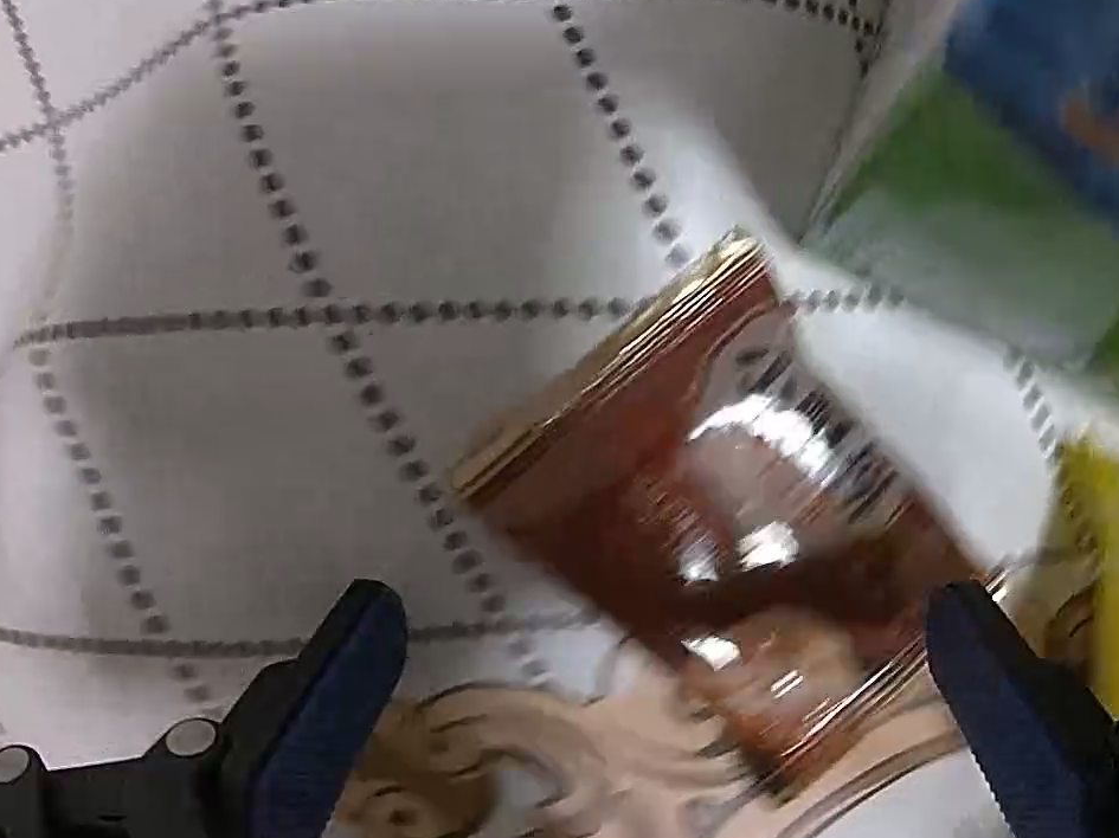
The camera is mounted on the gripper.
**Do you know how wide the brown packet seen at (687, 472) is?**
0.052 m

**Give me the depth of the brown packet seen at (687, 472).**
0.114 m

